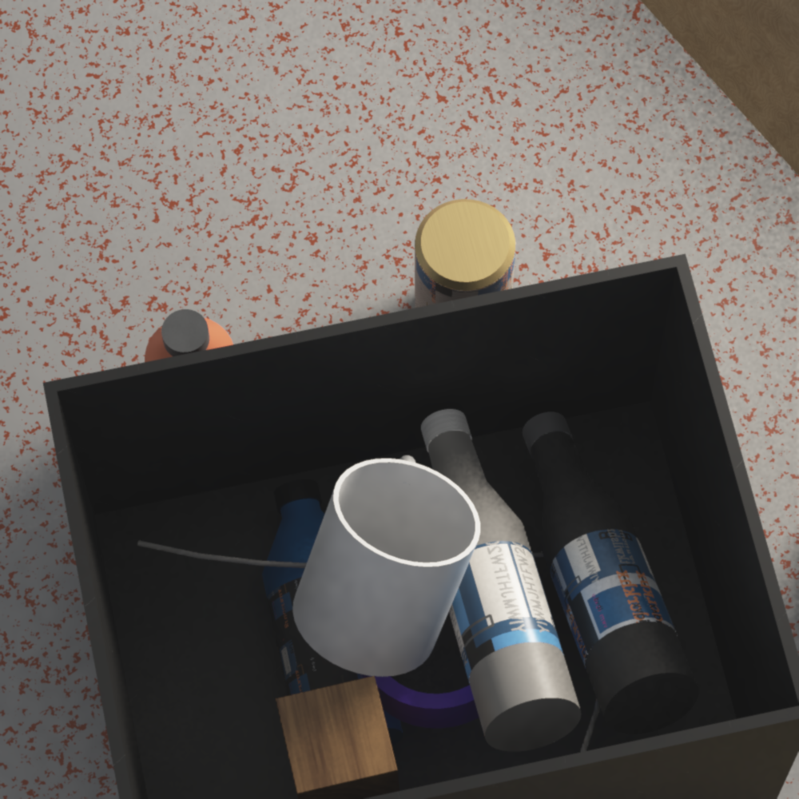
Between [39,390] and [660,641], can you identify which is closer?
[660,641]

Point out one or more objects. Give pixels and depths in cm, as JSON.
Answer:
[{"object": "cube", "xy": [339, 741], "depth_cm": 173.7}, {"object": "bottle", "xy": [502, 610], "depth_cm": 174.7}]

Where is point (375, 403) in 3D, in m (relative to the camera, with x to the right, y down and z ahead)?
(-0.015, 0.003, 1.861)

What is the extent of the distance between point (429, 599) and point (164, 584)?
262 mm

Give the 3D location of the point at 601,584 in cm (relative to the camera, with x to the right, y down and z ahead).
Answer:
(12.4, 11.4, 177.2)

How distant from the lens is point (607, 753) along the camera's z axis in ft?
5.40

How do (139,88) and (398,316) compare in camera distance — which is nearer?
(398,316)

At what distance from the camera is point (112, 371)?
1738 mm

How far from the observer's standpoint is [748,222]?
201.7 cm

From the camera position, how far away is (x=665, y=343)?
1.86 meters

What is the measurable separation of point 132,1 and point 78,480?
453mm

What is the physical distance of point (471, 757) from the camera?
186.8cm

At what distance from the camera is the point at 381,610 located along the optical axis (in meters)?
1.72

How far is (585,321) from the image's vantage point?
1.81m

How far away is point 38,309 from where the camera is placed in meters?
2.00

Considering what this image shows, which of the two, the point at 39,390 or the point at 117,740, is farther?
the point at 39,390

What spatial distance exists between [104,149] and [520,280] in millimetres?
311

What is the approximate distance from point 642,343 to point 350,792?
13.91 inches
